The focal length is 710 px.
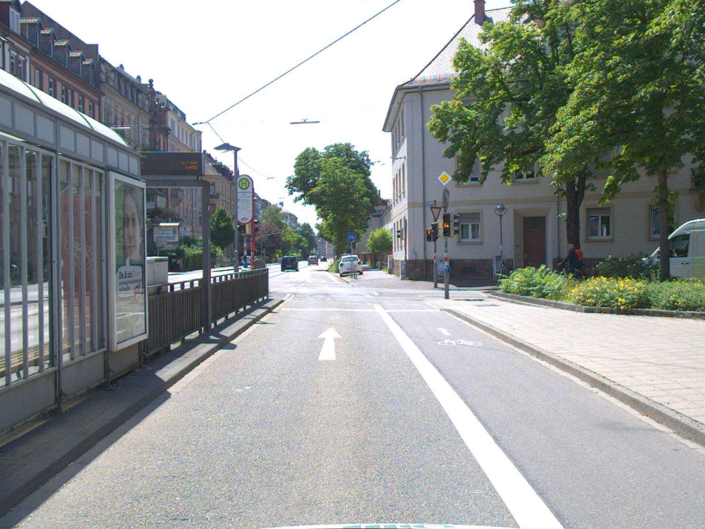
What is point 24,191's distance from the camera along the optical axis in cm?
568

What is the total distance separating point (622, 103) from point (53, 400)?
19.1 meters

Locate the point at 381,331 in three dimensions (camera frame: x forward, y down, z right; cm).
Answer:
(1494, 133, 61)

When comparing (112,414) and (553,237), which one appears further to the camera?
(553,237)

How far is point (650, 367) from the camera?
357 inches

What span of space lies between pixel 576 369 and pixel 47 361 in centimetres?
640

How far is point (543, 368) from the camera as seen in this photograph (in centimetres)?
993

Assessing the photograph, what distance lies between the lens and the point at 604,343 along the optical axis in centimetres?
1138

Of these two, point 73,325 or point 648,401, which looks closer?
point 73,325

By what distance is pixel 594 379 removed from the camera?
341 inches

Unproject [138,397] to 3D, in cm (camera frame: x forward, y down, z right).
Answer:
(768, 136, -230)

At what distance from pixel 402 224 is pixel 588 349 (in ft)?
107

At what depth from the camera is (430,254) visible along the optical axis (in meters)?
39.6

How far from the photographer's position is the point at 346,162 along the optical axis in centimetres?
7973

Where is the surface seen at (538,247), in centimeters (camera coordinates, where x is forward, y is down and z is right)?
(3803, -86, 997)

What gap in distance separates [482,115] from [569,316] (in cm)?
2126

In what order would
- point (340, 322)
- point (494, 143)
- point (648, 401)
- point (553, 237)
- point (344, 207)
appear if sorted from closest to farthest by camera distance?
point (648, 401), point (340, 322), point (494, 143), point (553, 237), point (344, 207)

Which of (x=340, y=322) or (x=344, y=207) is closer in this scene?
(x=340, y=322)

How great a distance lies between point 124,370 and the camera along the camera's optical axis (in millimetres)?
8198

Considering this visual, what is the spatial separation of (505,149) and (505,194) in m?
7.85

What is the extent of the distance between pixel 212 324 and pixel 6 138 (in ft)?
27.2

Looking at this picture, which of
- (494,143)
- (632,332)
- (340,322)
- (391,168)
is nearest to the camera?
(632,332)

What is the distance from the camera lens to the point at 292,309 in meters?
21.2
